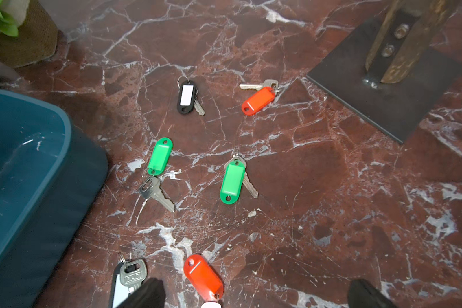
| the green tag located at (164, 145) L/R | left |
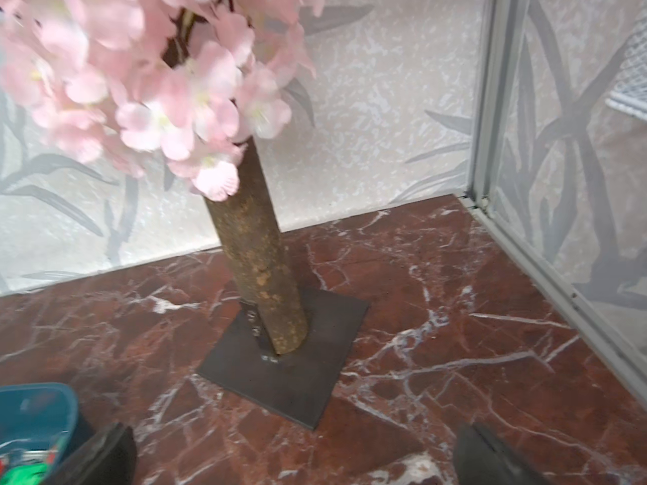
| the green tag L/R | left |
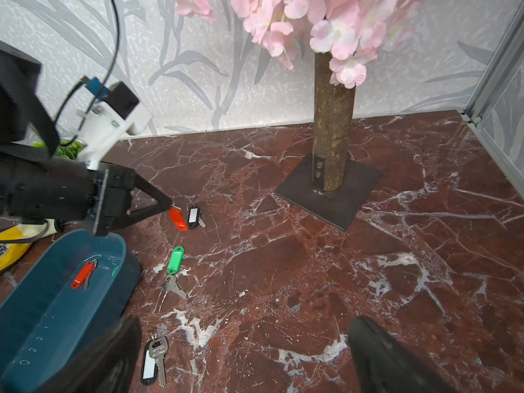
| the green-tagged key L/R | left |
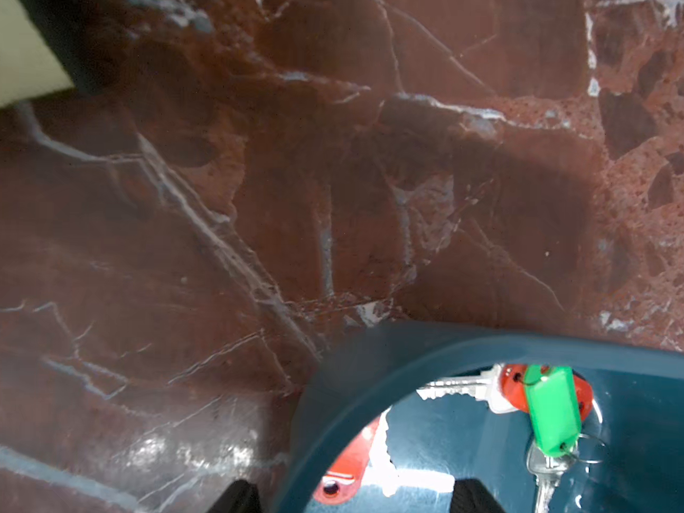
| the green-tagged key located at (552, 399) L/R | right |
